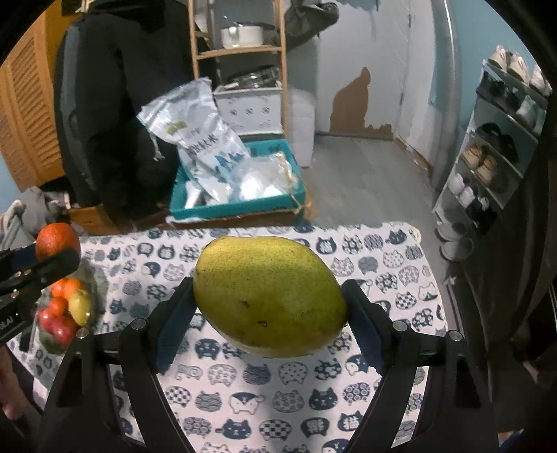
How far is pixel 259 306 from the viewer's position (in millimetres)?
83

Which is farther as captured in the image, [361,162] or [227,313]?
[361,162]

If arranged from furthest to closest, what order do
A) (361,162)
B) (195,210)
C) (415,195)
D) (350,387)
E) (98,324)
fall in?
(361,162)
(415,195)
(195,210)
(98,324)
(350,387)

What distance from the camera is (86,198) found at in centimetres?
57.6

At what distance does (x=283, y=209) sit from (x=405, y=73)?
156.8cm

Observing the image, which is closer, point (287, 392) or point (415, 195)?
point (287, 392)

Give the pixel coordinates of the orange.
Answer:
(57, 241)

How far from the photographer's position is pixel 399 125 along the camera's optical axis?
1385 mm

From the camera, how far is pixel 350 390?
0.740 ft

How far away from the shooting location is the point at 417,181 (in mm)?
1139

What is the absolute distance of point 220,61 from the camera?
28.53 inches

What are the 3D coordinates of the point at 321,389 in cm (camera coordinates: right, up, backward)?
(7.5, -23.3, -23.5)

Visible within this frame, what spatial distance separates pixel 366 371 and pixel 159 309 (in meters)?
0.31

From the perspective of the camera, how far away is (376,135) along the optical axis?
1504 millimetres

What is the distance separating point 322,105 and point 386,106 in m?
0.53

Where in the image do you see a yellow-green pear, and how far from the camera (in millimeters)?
(269,296), 84 millimeters

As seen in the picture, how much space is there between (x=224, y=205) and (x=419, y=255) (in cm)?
44.4

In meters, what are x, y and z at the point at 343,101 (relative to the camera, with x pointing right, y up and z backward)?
(0.543, 0.903, -1.313)

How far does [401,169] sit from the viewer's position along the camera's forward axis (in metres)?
1.22
